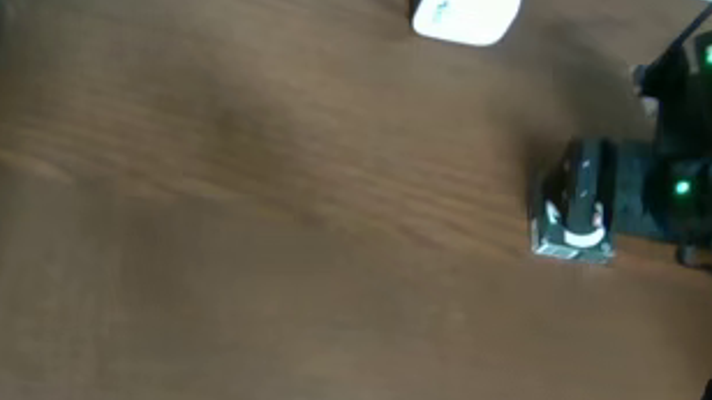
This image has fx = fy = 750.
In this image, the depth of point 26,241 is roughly 498 mm.
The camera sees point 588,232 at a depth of 536 mm.
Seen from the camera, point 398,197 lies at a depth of 599 mm.
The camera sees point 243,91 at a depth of 594 mm.
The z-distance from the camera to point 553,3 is 745 mm.
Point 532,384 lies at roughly 573 mm from the camera.
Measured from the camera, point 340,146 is 601 mm away.
